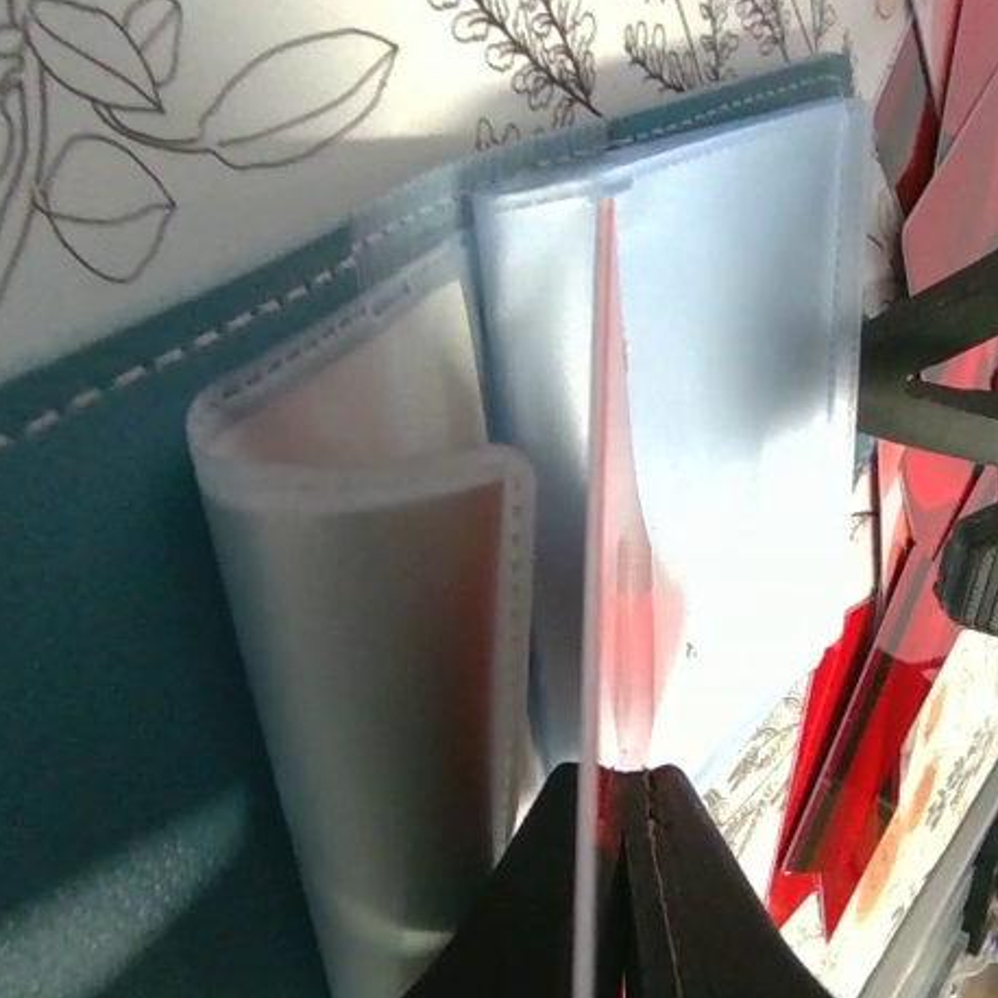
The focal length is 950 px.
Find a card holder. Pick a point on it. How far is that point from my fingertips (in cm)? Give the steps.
Where the fingertips would meet: at (621, 815), depth ≈ 9.5 cm
Card holder: at (364, 493), depth ≈ 8.3 cm
Ahead = object depth - fingertip depth = 8.3 - 9.5 = -1.2 cm
Right of the fingertips ≈ -2.3 cm
Down from the fingertips ≈ -3.3 cm
Total distance = √(ahead² + right² + down²) = √((-1.2)² + (-2.3)² + (-3.3)²) = 4.2 cm
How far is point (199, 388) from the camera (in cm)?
7.5
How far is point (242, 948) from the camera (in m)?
0.09
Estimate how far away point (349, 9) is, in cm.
7.7
